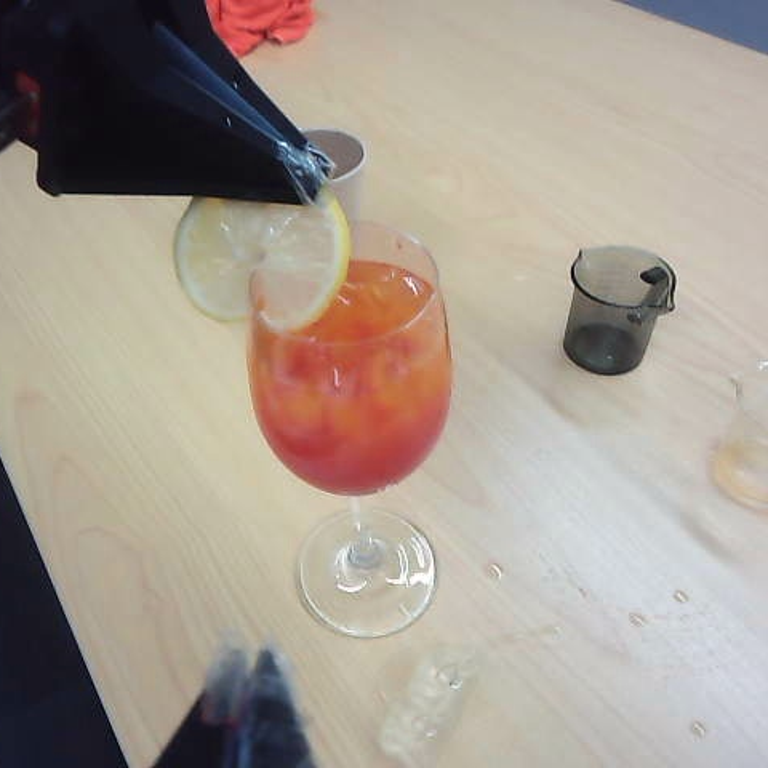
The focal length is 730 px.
Query: distance from fingertips to the lemon slice (cm)? Answer in JSON.
Result: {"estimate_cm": 17.2}
